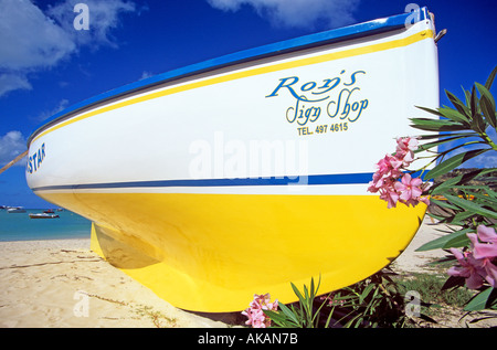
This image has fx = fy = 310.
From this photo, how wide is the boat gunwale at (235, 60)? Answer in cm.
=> Roughly 11 cm.
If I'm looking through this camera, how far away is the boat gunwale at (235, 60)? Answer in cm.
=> Roughly 363 cm.
